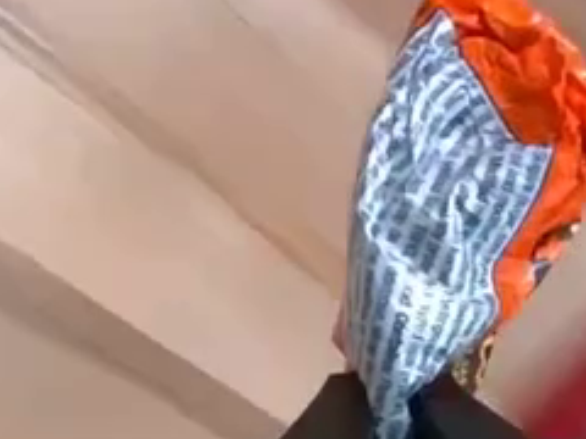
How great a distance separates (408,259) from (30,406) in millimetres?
129

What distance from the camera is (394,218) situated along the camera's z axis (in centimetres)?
9.3

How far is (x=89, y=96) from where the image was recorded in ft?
0.575

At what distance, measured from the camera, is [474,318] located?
9.4 cm

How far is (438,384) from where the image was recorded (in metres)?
0.097

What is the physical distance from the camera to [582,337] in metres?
0.197

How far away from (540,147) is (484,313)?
0.069ft

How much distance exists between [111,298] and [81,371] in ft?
0.065

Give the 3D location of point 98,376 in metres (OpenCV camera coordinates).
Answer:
(-0.046, 0.038, 0.189)

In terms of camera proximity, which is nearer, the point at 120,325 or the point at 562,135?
the point at 562,135

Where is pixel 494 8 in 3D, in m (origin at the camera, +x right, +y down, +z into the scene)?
(0.024, -0.025, 0.095)

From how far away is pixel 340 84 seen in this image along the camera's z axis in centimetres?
17.9

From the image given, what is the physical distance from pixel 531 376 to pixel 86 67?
0.427 ft

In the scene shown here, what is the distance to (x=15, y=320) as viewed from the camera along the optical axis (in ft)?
0.604

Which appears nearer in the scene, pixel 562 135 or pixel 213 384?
pixel 562 135

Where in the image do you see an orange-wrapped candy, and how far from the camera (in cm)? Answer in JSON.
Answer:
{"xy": [474, 174], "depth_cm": 9.5}

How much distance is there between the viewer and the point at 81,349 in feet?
0.613
